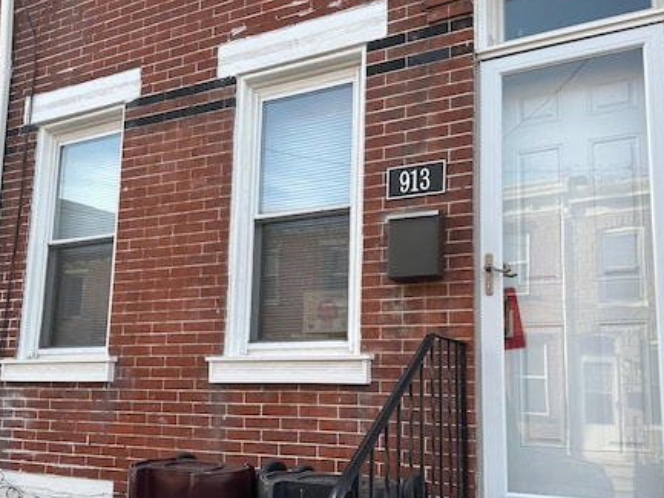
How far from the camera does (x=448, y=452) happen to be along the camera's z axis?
3.12 meters

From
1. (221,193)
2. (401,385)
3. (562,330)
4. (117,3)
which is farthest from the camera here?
(117,3)

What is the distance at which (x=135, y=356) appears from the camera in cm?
419

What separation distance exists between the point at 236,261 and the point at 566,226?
1.82 metres

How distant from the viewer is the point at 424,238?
342 cm

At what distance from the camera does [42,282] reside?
15.7 feet

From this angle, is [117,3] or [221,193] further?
[117,3]

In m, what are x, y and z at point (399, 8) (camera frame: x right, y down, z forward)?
(0.36, -1.31, 3.90)

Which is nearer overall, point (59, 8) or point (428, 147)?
point (428, 147)

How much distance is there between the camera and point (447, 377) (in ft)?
10.6

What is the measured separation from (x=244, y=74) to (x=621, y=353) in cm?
265

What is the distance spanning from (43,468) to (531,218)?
335cm

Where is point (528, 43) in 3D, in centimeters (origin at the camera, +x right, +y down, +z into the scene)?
(98, -103, 360)

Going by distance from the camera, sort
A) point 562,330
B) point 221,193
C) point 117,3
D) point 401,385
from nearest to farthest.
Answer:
point 401,385 → point 562,330 → point 221,193 → point 117,3

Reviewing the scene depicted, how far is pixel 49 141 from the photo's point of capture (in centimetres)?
504

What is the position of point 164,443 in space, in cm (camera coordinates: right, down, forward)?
(-98, 114, 394)

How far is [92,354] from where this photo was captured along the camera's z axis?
444 centimetres

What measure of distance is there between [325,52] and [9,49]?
2722 millimetres

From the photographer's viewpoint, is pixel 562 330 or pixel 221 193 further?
pixel 221 193

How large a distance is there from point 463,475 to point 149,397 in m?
1.95

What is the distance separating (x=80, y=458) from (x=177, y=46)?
273cm

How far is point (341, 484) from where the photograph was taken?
2214 millimetres

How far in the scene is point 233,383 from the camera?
3.82 meters
